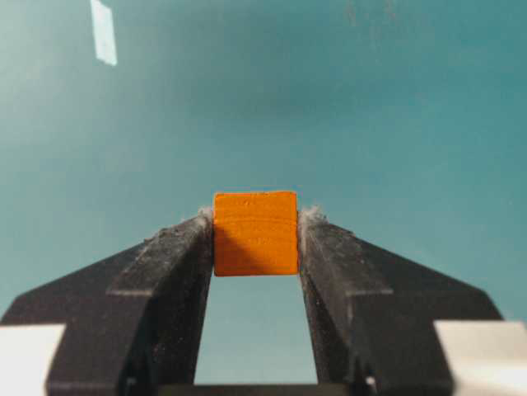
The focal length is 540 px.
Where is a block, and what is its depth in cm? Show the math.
Position in the image: (255, 223)
Edges: (254, 192), (256, 274)
Apparent size = sqrt((256 - 254)^2 + (274 - 192)^2) = 82 px
Real size: about 2.1 cm
Distance = focal length * real size / apparent size = 540 * 2.1 / 82 = 13.8 cm
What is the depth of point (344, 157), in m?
0.323
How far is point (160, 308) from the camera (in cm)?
9.2
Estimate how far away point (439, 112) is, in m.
0.325
